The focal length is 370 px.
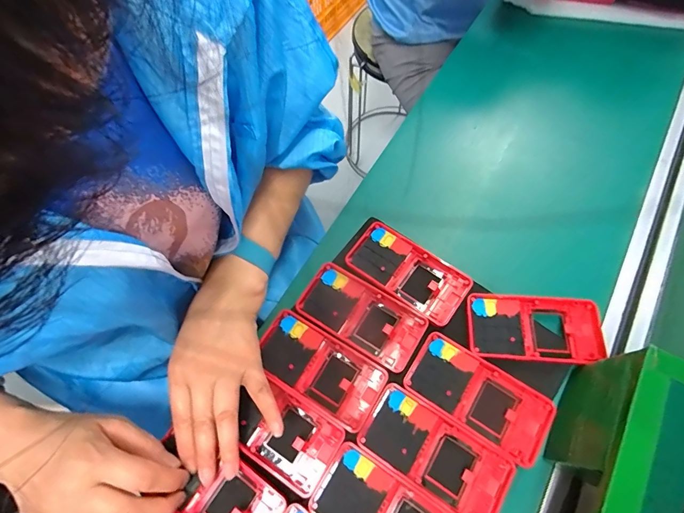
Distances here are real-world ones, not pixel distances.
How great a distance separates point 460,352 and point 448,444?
80mm

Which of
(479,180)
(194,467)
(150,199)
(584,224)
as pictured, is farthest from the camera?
(479,180)

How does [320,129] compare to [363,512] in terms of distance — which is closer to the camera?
[363,512]

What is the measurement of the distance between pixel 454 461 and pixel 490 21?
2.184 feet

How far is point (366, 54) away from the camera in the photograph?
0.954 meters

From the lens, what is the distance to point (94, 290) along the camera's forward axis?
24.9 centimetres

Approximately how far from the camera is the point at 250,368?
321mm

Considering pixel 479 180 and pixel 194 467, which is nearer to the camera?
pixel 194 467

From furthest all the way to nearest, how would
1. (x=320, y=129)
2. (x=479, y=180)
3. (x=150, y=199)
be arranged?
(x=479, y=180) > (x=320, y=129) > (x=150, y=199)

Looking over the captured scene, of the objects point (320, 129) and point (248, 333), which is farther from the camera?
point (320, 129)

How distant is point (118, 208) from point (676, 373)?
15.47 inches

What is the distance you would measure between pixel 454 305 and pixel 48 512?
0.364 metres

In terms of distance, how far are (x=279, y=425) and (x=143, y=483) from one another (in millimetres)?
103

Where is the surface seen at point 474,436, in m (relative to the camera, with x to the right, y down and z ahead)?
(0.114, 0.155, 0.317)

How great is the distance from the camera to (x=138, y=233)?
10.25 inches

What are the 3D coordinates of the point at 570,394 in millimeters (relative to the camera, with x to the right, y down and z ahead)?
(209, 126, 336)

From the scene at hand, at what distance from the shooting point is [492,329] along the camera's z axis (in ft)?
1.177

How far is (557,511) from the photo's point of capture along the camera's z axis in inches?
12.74

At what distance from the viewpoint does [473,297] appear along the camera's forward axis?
0.367 metres

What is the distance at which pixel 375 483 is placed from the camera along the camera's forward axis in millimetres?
307

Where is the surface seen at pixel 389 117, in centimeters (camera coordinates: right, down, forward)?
(20.0, -58.3, 154.2)

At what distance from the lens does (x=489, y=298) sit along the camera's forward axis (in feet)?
1.210

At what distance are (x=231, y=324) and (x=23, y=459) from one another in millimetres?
179
